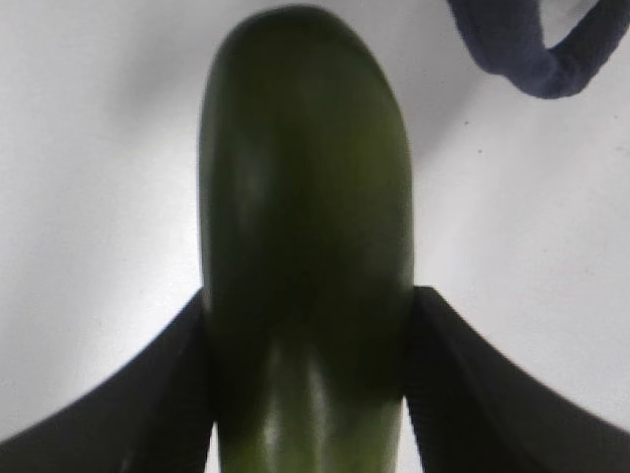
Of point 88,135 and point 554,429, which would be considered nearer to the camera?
point 554,429

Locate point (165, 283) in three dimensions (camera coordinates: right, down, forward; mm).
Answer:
(-58, 18, 192)

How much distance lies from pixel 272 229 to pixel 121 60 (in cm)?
9.4

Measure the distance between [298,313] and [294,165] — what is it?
0.094ft

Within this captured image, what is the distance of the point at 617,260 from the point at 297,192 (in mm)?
164

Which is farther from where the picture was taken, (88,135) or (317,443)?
(88,135)

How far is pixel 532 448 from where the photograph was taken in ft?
0.202

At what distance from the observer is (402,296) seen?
10.8 cm

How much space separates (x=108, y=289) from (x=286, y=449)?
0.386 ft

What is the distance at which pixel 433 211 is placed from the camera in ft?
0.602

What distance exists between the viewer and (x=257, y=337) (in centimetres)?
9.9

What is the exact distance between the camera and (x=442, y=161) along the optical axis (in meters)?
0.174

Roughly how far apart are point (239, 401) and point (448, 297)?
0.122m

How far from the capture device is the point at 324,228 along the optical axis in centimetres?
9.5

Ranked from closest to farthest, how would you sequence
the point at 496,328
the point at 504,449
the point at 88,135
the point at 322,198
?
the point at 504,449 → the point at 322,198 → the point at 88,135 → the point at 496,328

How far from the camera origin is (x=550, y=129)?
0.560 feet

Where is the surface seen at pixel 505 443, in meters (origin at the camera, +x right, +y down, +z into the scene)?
(0.024, 0.026, 0.063)

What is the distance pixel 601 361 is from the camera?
22.3cm

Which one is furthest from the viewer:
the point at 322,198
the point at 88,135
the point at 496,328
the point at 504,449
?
the point at 496,328

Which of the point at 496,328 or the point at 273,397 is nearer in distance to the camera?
the point at 273,397

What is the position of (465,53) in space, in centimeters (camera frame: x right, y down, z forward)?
(4.8, -5.9, 15.7)

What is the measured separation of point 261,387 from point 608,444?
6.1 centimetres

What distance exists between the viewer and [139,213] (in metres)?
0.177
